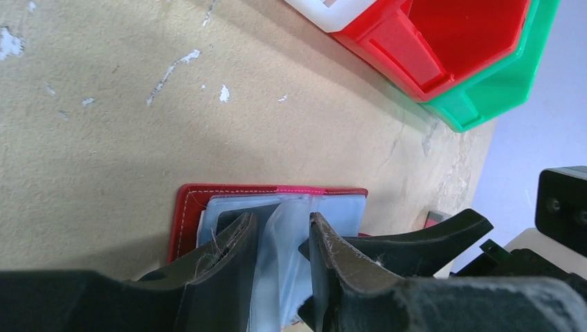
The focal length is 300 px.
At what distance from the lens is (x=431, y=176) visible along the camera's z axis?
14.83 inches

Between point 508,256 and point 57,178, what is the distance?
0.720ft

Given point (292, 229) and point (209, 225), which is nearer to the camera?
point (209, 225)

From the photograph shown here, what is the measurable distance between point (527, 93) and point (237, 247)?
30.9cm

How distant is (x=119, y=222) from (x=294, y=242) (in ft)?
0.319

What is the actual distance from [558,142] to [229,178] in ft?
2.135

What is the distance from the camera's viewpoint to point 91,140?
0.102 meters

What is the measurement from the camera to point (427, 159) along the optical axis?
1.158ft

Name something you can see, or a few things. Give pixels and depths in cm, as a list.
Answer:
- loose raised sleeve (287, 242): 17.7 cm

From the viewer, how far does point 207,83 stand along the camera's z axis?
0.421ft

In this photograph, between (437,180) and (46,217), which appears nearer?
(46,217)

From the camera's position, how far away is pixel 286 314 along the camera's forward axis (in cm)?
18.7

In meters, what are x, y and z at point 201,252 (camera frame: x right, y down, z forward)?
(-0.030, 0.025, 0.091)

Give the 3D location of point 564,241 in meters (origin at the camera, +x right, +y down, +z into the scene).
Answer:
(0.148, 0.041, 0.164)

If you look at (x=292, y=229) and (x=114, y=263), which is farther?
(x=292, y=229)

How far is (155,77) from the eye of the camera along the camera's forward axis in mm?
112

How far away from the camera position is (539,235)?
0.580 feet

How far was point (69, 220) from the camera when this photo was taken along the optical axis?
0.340 ft
